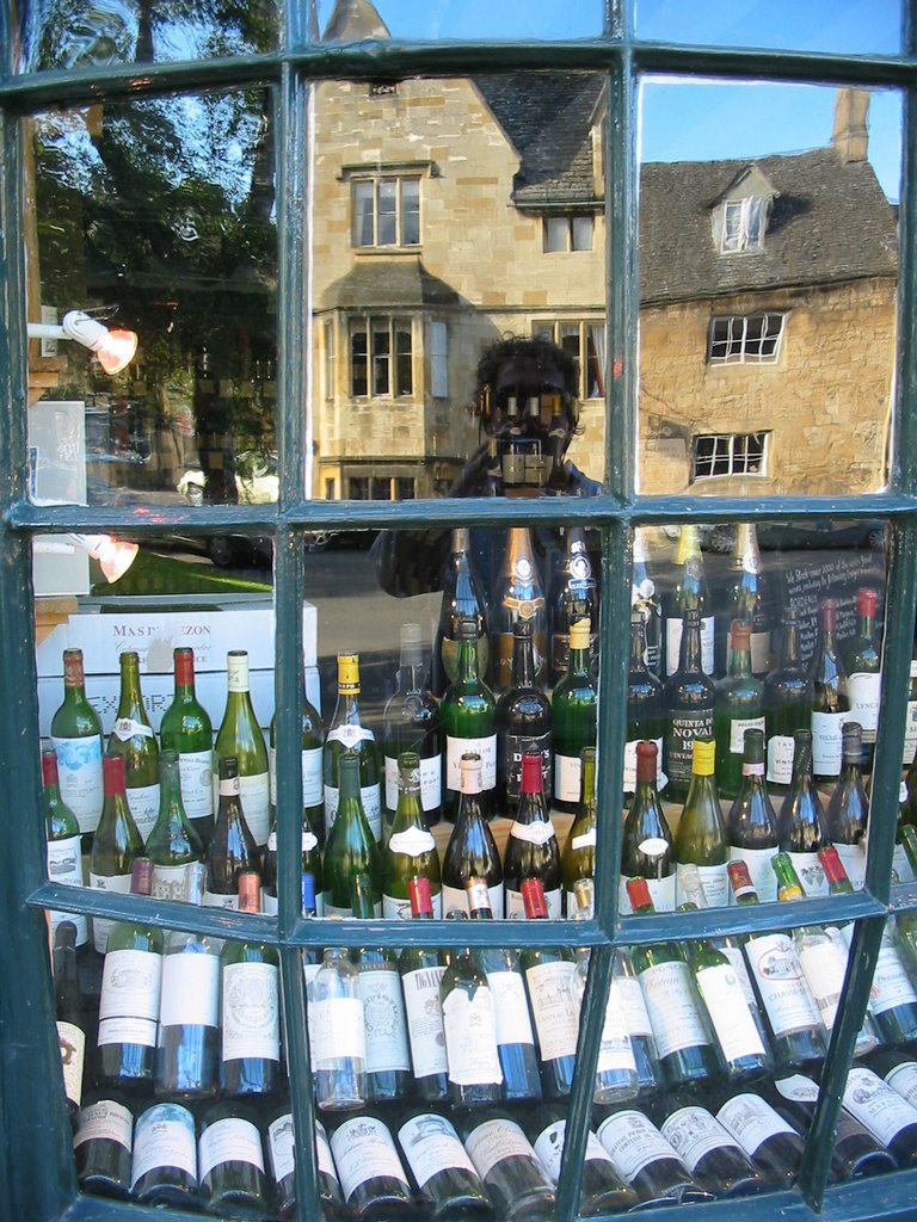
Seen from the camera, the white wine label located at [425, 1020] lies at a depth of 161.8 cm.
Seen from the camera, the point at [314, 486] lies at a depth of 132.7 cm.
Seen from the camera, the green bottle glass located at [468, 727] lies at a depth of 206.7 cm.
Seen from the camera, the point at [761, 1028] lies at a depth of 167.1 cm.
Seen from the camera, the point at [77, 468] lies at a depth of 145.6 cm.
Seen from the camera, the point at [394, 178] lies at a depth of 141.0 cm.
